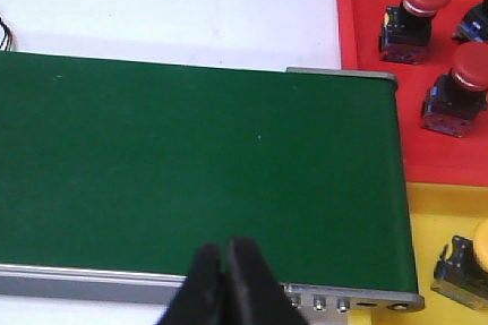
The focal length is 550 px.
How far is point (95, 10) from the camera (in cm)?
49.7
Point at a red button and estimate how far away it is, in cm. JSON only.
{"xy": [480, 63], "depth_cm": 38.8}
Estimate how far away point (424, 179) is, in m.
0.392
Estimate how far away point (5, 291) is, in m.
0.359
